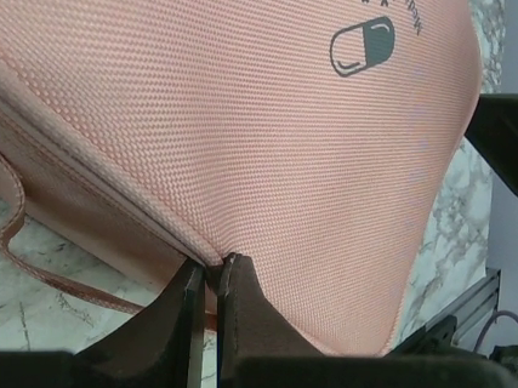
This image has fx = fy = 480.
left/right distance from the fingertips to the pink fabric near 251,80 Right: 1.2 cm.
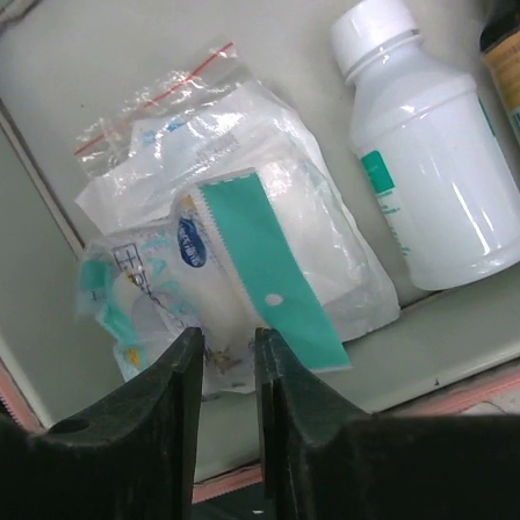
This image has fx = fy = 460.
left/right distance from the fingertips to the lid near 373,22 Right: 4.8 cm.
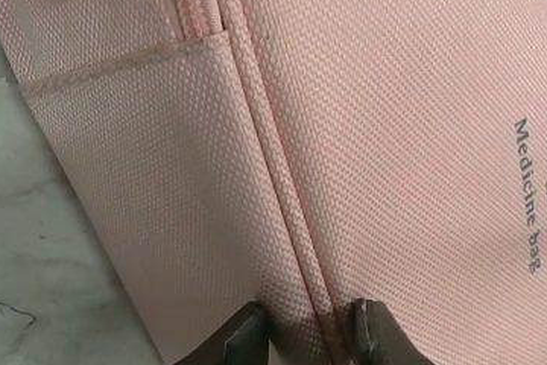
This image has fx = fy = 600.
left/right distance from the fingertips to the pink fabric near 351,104 Right: 1.0 cm.
